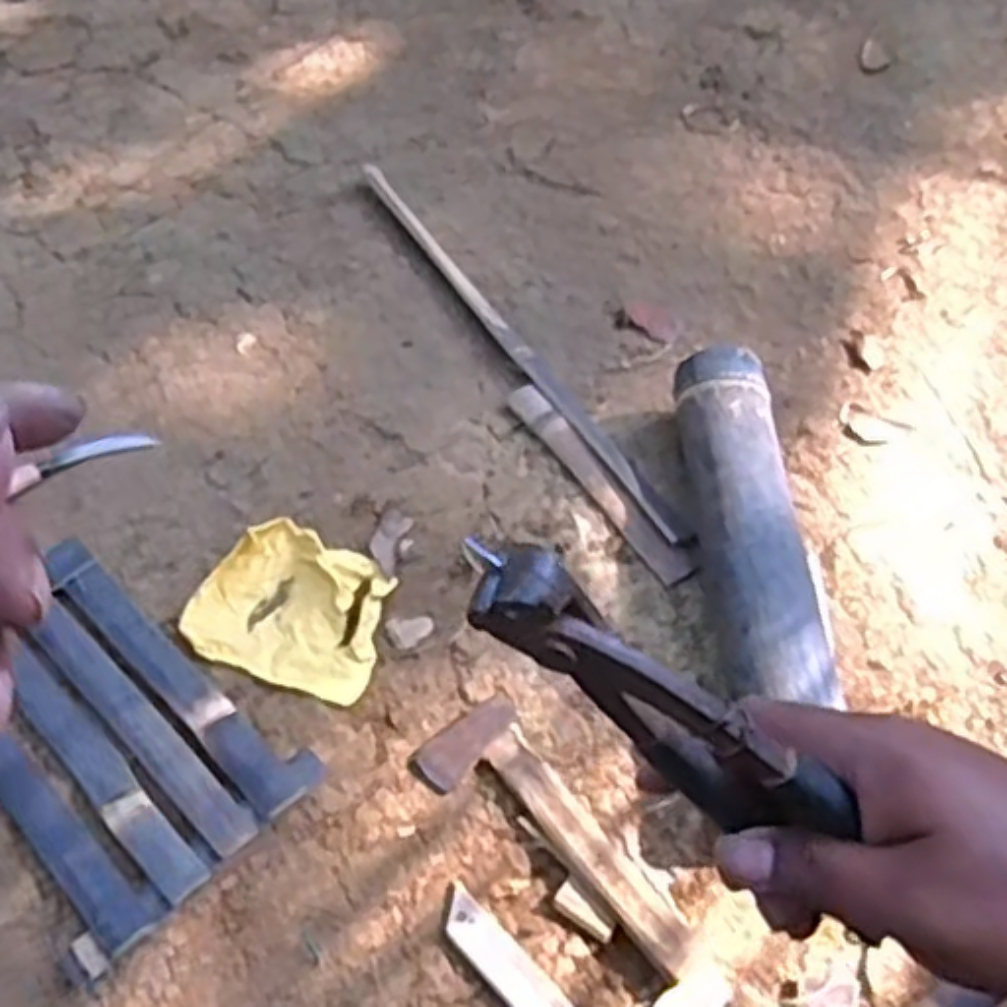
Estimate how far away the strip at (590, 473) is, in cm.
108.9
